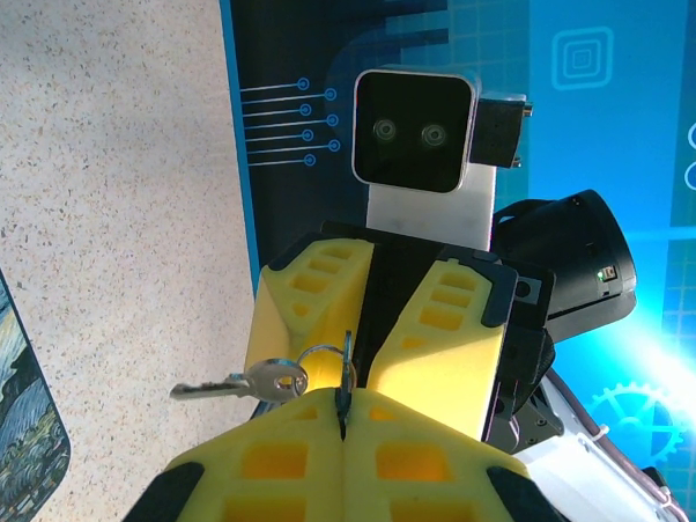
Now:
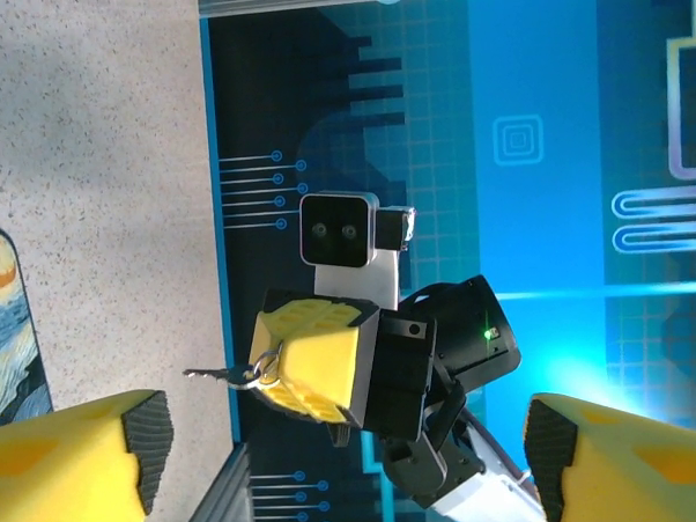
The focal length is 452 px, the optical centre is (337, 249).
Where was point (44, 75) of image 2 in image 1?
out of view
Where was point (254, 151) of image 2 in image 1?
[279, 78]
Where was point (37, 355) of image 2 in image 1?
[26, 347]
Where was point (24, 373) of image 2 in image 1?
[11, 370]
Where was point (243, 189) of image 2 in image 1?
[267, 122]
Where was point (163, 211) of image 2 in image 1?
[180, 151]
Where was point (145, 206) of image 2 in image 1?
[159, 147]
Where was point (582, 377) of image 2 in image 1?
[633, 325]
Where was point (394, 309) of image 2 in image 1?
moved
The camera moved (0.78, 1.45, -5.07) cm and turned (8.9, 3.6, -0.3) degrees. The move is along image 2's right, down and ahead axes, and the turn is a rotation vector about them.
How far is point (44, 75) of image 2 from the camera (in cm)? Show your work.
Match in image 1: out of view, so can't triangulate
Depth ≈ 33.5 cm
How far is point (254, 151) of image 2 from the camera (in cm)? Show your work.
Match in image 1: (279, 78)
Lens distortion: small
Without the rotation = (279, 78) rotated by (-8.9, -3.6, 0.3) degrees = (254, 153)
Shift in y = 153 - 151 = 2 px, too small to triangulate
Depth ≈ 74.9 cm
